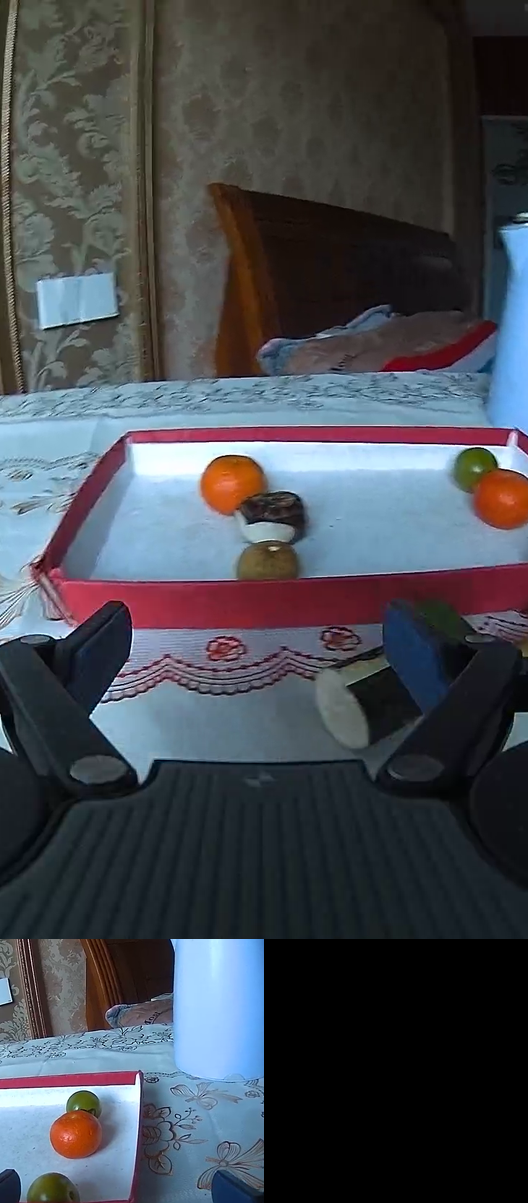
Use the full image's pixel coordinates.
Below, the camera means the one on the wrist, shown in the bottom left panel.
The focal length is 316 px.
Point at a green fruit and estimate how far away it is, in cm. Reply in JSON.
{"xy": [54, 1188], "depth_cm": 18.5}
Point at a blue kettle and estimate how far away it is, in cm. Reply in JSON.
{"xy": [227, 990], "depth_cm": 33.9}
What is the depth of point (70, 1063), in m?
0.478
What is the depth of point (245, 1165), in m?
0.226
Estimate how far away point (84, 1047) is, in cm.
54.9
